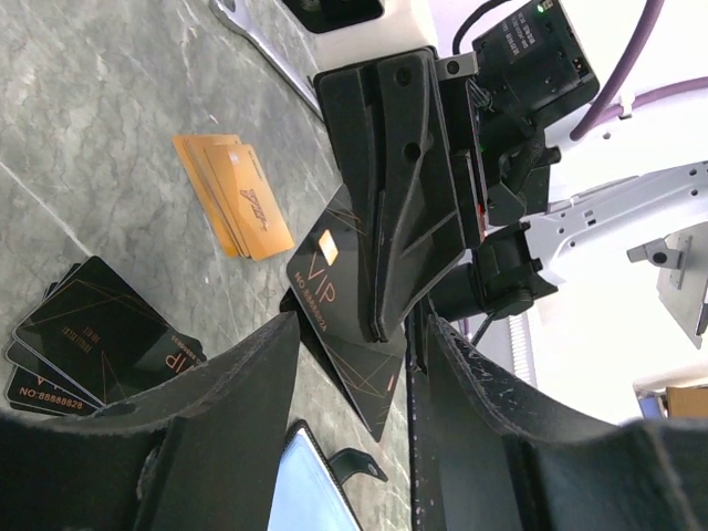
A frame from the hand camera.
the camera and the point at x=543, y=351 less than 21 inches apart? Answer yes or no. no
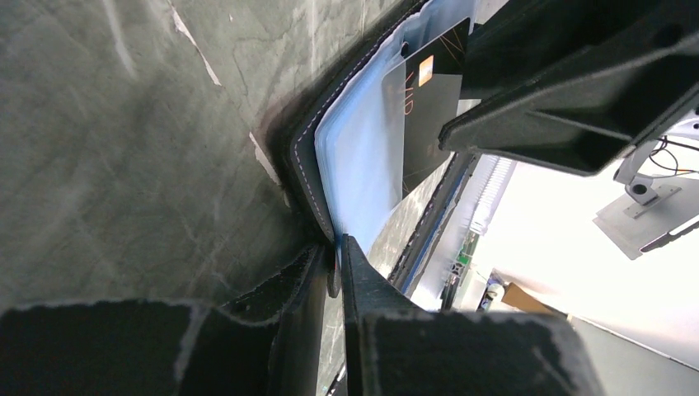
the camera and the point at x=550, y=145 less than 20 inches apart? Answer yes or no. yes
